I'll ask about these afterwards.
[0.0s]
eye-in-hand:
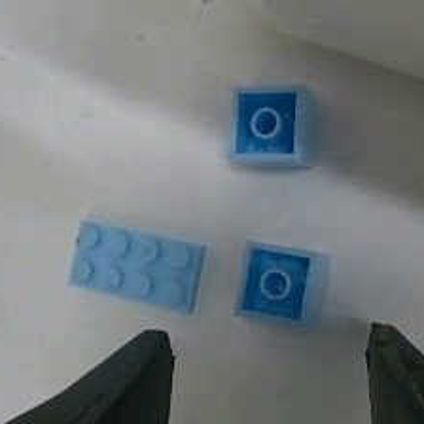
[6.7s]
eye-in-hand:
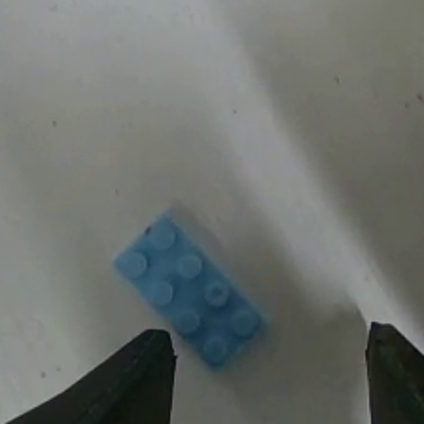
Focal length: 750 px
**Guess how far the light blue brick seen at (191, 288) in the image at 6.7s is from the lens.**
153 millimetres.

